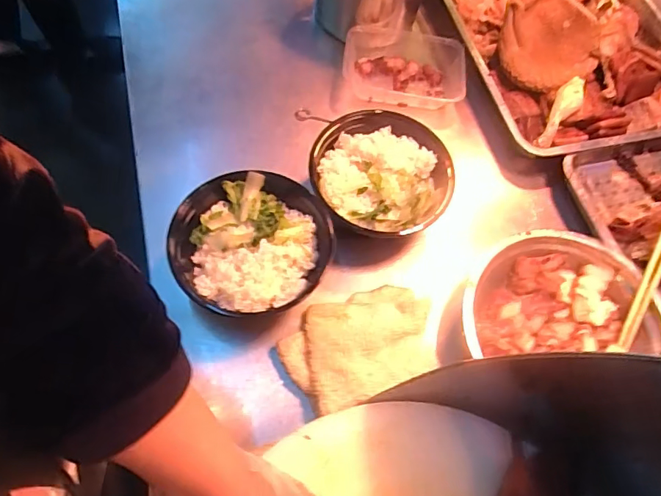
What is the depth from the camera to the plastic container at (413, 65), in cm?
69.1
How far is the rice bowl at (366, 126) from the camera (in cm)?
58.8
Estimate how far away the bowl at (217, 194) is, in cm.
54.5
